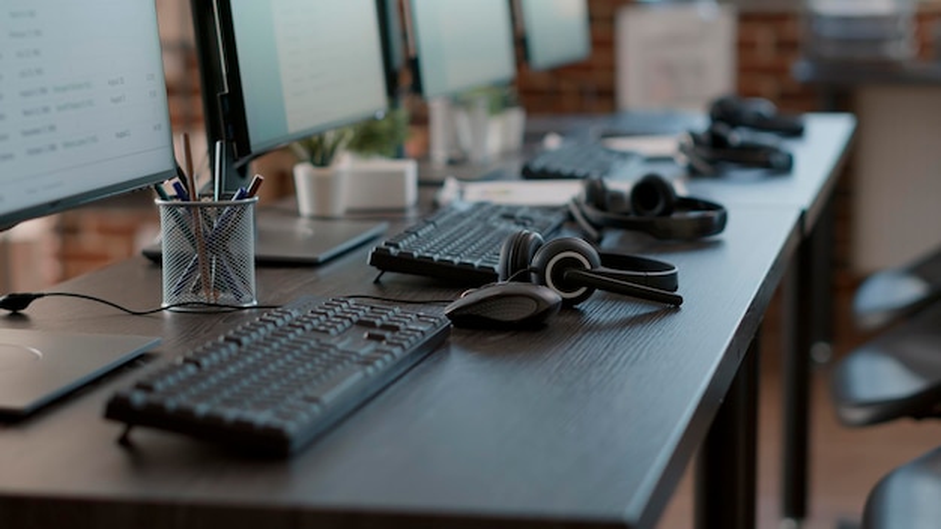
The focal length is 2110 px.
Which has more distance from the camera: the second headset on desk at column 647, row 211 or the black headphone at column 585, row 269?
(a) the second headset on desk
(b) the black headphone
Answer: a
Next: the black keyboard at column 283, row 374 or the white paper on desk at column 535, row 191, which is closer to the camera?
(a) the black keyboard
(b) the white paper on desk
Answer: a
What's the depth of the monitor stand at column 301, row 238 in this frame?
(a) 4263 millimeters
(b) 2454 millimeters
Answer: b
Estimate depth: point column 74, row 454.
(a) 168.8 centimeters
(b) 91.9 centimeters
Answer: a
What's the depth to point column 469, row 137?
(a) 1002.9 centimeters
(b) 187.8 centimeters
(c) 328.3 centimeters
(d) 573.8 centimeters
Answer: c
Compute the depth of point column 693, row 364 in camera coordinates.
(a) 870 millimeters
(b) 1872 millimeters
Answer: b
